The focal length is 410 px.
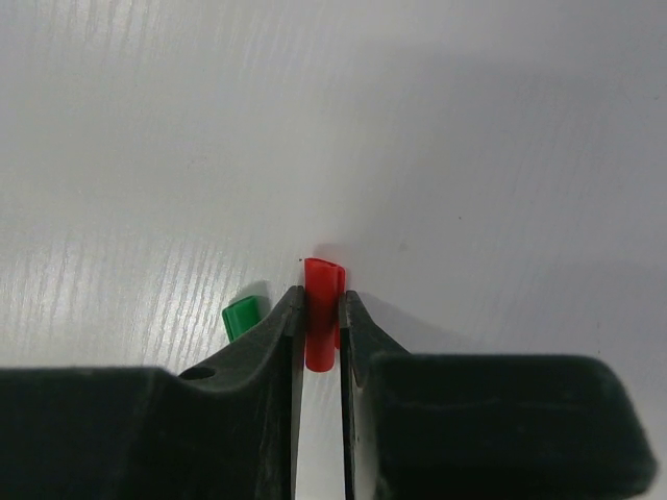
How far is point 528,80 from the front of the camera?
136 mm

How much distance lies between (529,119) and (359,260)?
3.01 inches

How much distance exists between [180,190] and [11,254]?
68mm

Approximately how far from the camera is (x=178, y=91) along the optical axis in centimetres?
13.6

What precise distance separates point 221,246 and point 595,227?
0.446 feet

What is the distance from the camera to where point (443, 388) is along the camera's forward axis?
39mm

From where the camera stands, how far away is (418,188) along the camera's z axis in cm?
14.4

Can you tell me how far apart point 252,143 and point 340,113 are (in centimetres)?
3.2

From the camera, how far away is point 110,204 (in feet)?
0.474

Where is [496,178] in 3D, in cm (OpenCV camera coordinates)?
(5.4, -2.4, 14.3)

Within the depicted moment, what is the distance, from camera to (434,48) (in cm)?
13.4

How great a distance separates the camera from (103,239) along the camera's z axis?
0.147 metres

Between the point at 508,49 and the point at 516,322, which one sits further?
the point at 516,322

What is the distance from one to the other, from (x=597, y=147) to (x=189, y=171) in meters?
0.142

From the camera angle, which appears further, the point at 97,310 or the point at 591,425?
the point at 97,310

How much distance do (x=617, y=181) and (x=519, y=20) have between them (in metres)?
0.066

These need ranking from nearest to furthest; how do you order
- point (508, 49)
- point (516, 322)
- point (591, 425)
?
point (591, 425), point (508, 49), point (516, 322)

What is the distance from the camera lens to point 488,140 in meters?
0.140

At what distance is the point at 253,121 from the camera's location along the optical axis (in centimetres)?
13.9

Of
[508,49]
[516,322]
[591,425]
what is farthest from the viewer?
[516,322]

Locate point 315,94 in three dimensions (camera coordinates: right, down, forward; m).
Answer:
(-0.009, -0.051, 0.137)

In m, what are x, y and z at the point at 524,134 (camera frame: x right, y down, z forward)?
(0.063, -0.039, 0.140)
